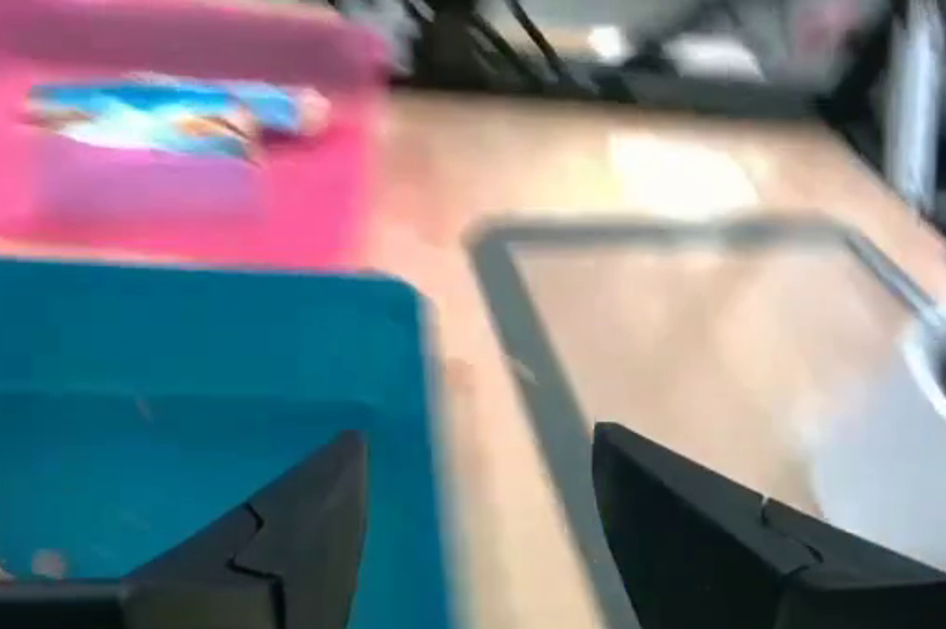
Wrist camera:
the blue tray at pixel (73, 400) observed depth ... 258 mm
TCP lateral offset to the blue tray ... left: 162 mm
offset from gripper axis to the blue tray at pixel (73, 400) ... left: 162 mm and down: 58 mm
